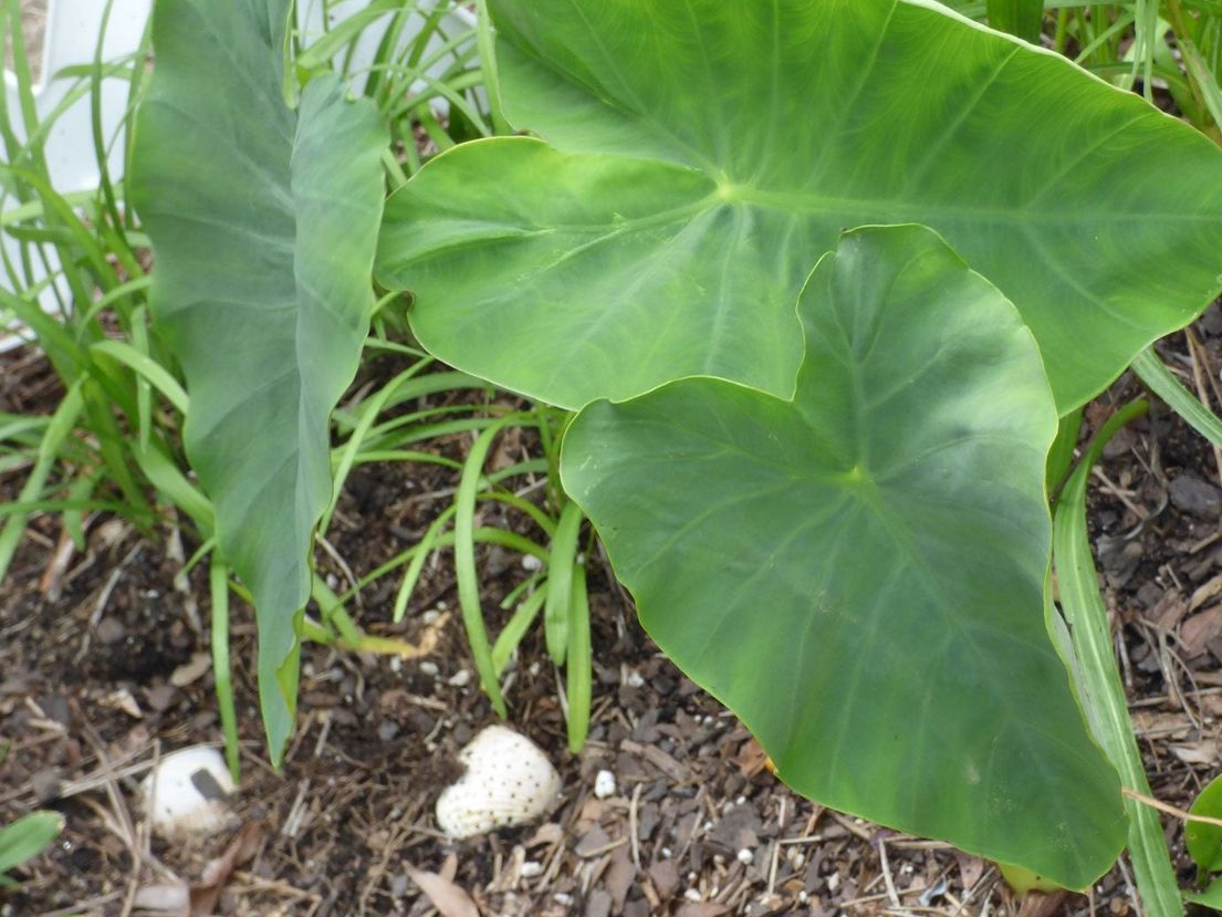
Find the true width of the white shell fragment at [497, 784]. Answer: 49 millimetres
closer to camera: the white shell fragment at [497, 784] or the green elephant ear leaf at [790, 168]? Answer: the green elephant ear leaf
